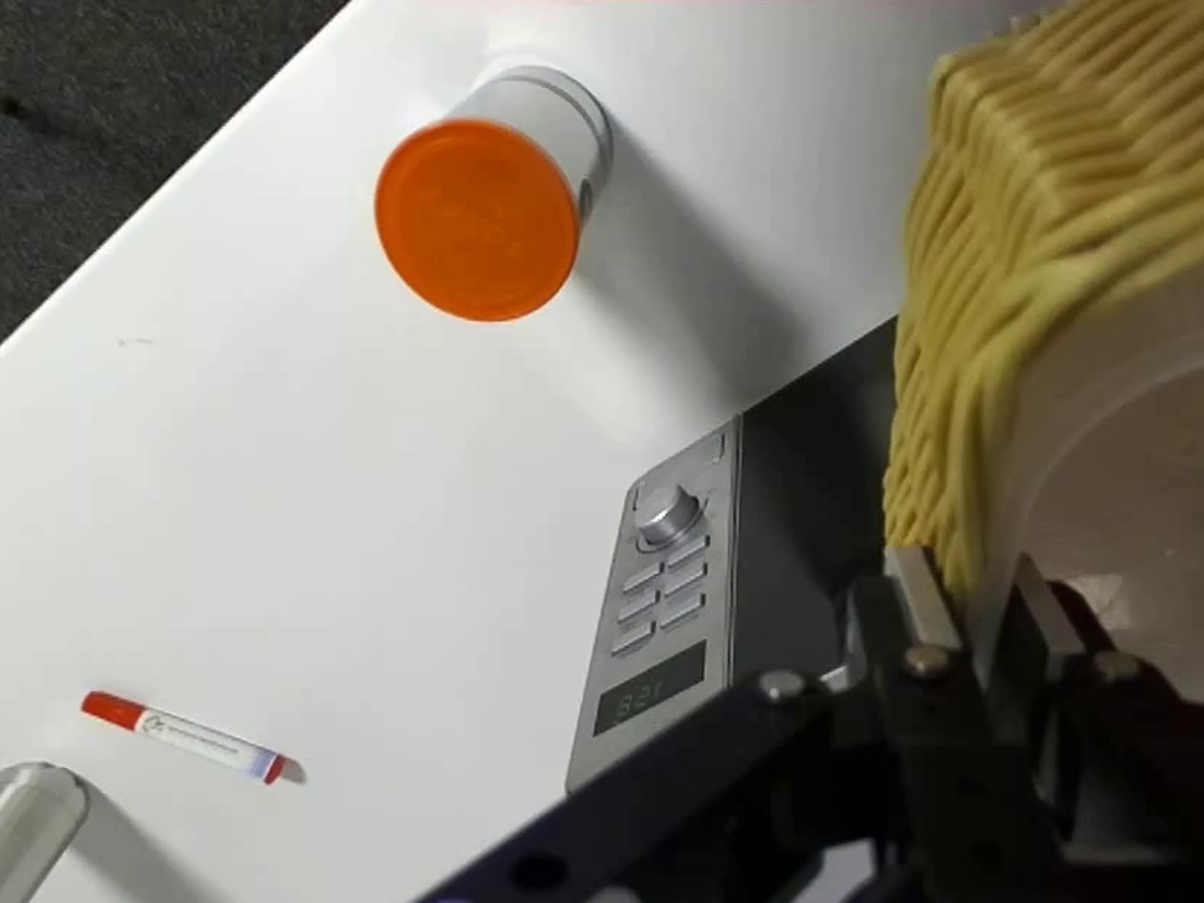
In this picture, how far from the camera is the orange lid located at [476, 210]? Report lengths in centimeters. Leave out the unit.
37.6

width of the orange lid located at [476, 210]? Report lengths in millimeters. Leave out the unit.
76

